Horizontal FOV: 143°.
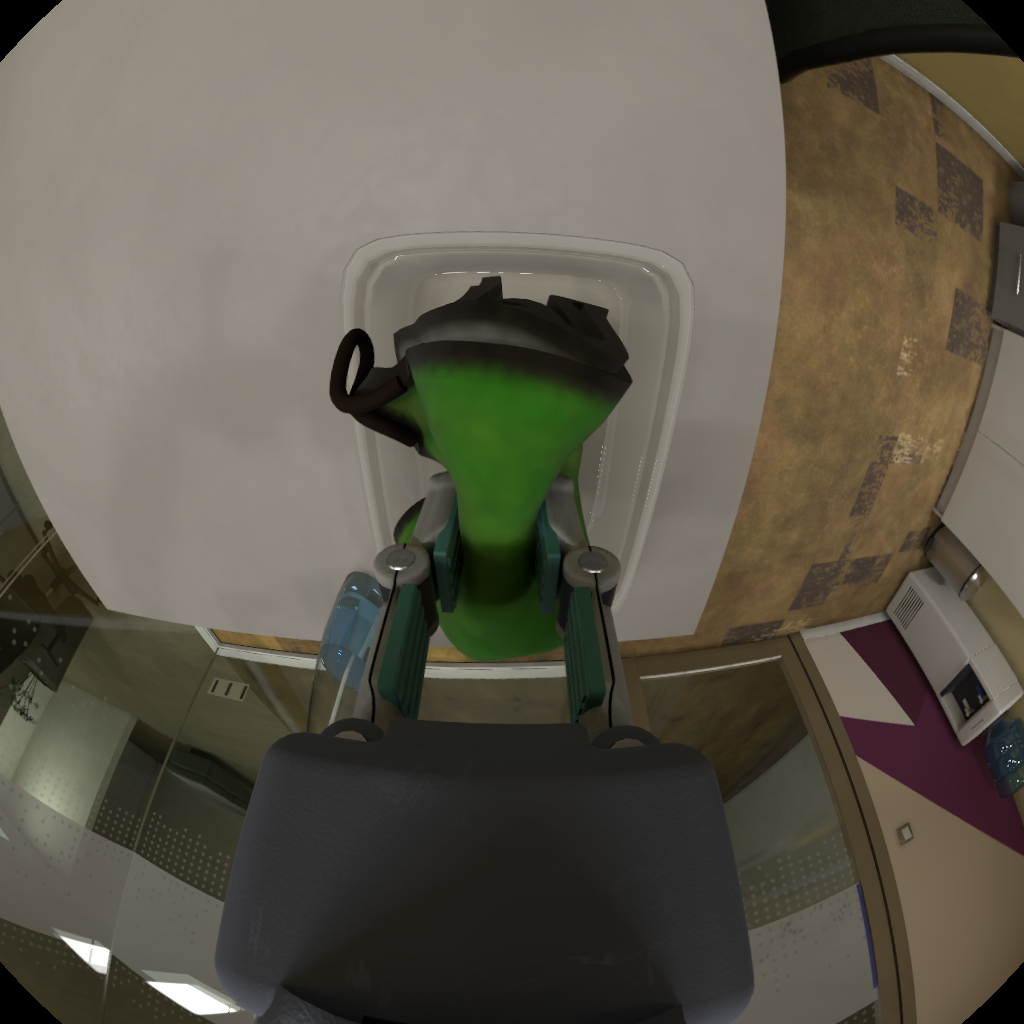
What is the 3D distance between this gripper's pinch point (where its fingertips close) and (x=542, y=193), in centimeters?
22.8

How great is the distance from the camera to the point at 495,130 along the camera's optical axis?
185 mm

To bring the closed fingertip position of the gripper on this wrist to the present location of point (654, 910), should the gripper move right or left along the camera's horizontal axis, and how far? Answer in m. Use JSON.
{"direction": "right", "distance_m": 0.021}

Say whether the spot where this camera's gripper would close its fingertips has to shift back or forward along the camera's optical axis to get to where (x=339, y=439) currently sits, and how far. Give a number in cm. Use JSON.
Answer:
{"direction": "forward", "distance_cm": 18.3}

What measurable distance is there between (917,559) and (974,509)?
0.564 m

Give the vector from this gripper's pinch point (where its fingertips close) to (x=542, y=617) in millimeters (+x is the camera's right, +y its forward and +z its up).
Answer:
(15, 2, -32)

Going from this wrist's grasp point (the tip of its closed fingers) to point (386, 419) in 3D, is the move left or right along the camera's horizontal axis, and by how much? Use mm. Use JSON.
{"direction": "left", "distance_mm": 40}

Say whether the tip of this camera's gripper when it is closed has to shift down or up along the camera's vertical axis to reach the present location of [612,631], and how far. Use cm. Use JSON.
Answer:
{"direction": "down", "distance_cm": 2.4}

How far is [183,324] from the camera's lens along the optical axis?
249mm

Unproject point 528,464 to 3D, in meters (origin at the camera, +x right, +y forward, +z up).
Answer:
(0.004, 0.099, 0.011)

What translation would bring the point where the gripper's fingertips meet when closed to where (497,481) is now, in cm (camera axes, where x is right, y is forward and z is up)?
(0.1, -3.7, 1.2)

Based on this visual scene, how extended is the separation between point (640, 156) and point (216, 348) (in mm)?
358

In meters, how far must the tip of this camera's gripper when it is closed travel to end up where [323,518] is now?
0.290

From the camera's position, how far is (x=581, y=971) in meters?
0.024

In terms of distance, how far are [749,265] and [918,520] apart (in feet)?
6.802

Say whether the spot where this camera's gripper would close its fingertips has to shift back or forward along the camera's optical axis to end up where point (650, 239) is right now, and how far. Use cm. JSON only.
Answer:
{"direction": "forward", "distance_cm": 9.1}

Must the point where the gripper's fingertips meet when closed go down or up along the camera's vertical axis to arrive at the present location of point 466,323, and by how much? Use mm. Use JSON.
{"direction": "up", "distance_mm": 52}

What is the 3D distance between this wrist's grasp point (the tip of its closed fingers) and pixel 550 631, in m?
0.043

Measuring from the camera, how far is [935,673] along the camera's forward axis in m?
1.155

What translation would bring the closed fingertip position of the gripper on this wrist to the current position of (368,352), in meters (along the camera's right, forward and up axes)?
(-0.056, 0.019, 0.071)
